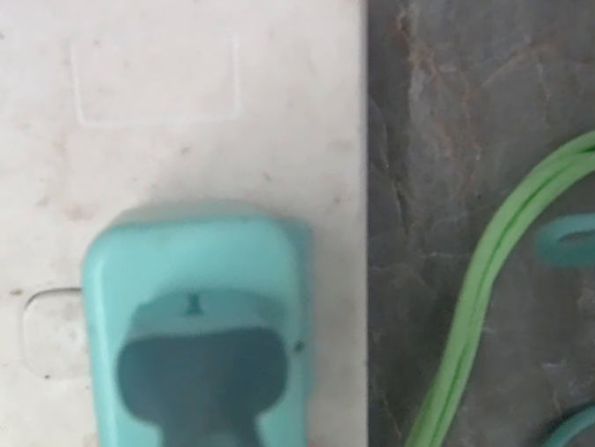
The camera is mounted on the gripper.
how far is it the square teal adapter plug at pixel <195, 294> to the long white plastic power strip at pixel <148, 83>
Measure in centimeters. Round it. 5 centimeters
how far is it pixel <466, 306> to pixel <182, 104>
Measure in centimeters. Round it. 8 centimeters
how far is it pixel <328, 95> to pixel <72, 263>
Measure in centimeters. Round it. 6 centimeters
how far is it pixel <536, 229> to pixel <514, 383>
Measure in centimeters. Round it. 4 centimeters
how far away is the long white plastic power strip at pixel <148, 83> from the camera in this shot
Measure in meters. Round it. 0.11 meters
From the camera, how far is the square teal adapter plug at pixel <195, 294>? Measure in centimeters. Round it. 7 centimeters
